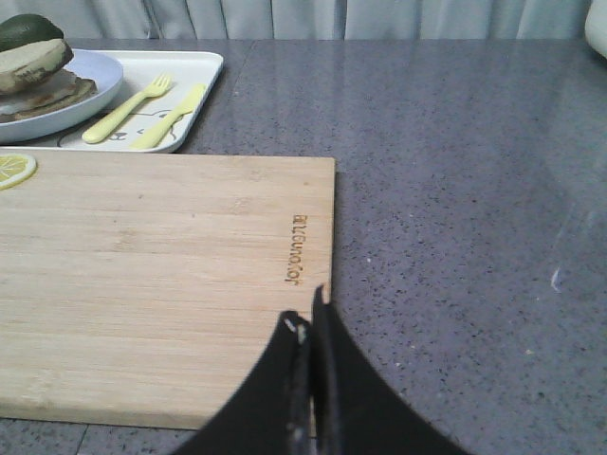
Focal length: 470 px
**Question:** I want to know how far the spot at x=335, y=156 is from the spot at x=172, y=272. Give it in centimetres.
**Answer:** 20.4

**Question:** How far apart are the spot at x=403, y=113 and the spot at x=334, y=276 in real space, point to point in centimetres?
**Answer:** 26.4

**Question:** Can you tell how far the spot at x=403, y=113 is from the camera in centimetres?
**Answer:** 51.1

